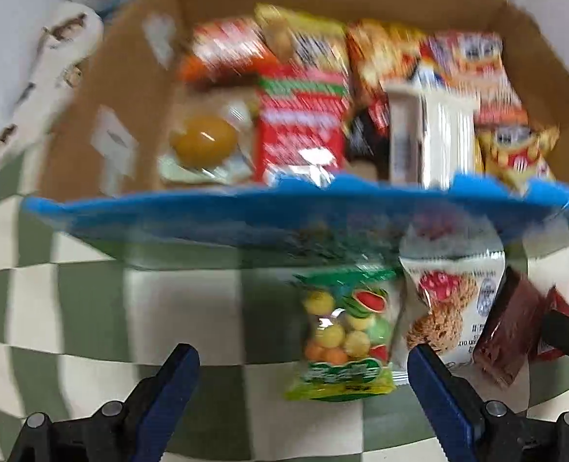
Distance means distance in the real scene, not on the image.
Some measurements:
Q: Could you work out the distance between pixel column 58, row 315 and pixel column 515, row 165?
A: Roughly 37.5 cm.
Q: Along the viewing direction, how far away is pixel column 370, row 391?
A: Roughly 16.6 cm.
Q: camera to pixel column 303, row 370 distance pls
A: Roughly 16.7 cm.
